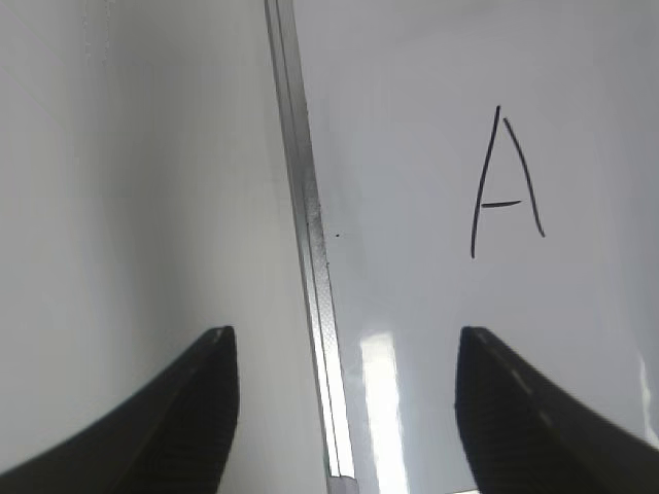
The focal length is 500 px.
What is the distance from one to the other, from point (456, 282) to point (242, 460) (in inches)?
7.68

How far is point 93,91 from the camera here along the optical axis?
1.122ft

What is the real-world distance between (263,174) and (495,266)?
176 mm

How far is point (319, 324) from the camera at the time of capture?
1.161ft

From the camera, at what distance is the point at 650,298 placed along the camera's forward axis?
367 millimetres

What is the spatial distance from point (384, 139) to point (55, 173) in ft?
0.733

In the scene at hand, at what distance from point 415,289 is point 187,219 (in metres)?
0.165

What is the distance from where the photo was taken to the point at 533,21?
0.354 meters

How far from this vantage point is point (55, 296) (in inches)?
13.58

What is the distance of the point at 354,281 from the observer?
1.155 feet

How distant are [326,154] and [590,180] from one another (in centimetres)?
18.7

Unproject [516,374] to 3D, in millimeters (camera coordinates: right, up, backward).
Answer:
(34, -26, -93)

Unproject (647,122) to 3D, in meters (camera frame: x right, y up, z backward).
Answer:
(0.225, 0.076, -0.362)

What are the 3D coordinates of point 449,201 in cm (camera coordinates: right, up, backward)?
(8.4, 2.0, -35.5)

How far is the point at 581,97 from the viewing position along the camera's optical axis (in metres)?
0.358

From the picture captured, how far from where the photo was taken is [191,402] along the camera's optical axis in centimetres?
8.8

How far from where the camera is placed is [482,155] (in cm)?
35.5

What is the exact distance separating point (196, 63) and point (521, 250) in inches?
10.24
